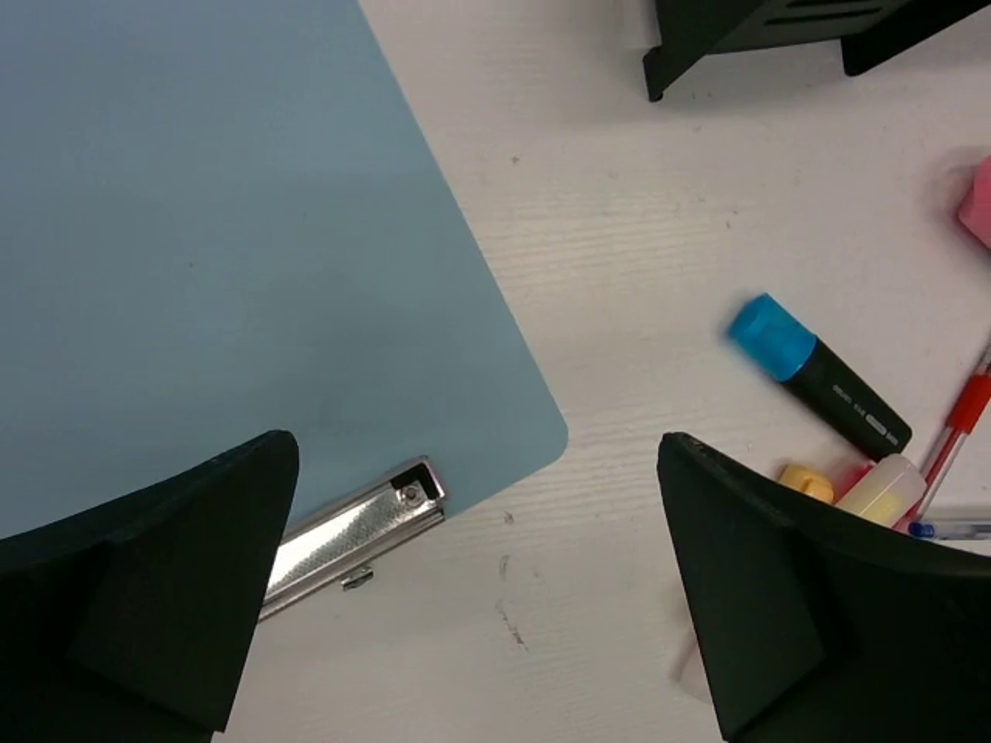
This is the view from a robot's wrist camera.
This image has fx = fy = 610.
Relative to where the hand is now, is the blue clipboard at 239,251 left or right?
Left

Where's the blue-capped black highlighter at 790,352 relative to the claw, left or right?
Right

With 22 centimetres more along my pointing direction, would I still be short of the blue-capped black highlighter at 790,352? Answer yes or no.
No

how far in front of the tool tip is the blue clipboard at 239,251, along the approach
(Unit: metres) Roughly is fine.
Approx. 0.11 metres

